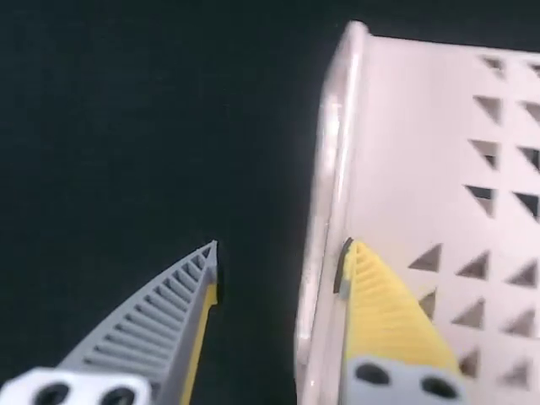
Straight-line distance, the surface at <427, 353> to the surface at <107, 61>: 18.0 cm.
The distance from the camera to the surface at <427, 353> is 8.4 cm.
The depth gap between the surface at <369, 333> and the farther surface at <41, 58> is 9.4 cm.
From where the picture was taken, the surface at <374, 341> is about 8.8 cm away.
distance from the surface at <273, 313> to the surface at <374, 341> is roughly 10.2 cm
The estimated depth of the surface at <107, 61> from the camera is 18.6 cm.
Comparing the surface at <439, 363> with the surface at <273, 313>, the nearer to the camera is the surface at <439, 363>.
